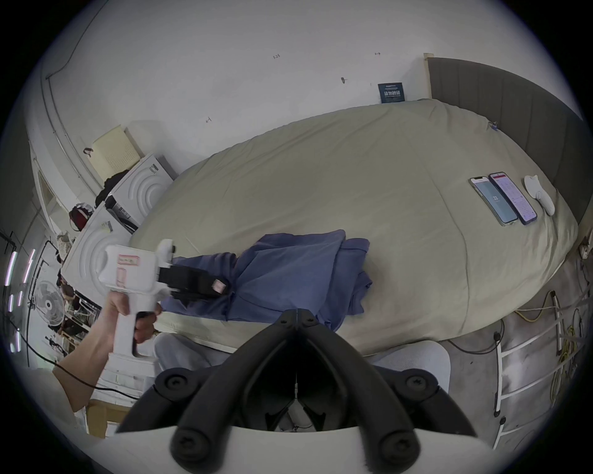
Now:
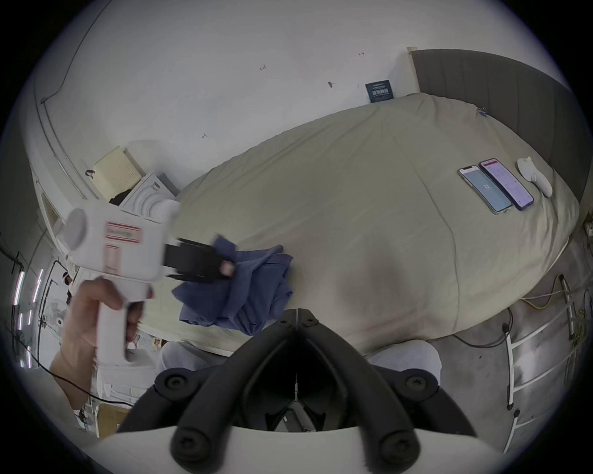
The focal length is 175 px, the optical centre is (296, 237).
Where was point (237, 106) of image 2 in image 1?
[245, 92]
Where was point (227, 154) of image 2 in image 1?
[230, 141]
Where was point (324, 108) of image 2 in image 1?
[334, 103]
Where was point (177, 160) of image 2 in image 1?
[178, 143]
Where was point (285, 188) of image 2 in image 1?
[295, 178]
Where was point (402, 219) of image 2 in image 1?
[417, 221]
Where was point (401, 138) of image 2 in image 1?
[414, 141]
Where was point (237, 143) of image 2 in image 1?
[241, 130]
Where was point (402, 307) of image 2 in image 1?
[416, 308]
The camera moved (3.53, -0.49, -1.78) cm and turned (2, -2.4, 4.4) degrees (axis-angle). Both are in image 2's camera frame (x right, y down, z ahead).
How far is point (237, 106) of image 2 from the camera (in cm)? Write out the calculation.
Match in image 1: (245, 92)
Lens distortion: too large to triangulate
Estimated depth ≈ 94.3 cm
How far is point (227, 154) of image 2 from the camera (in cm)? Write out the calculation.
Match in image 1: (230, 141)
Lens distortion: too large to triangulate
Estimated depth ≈ 122.4 cm
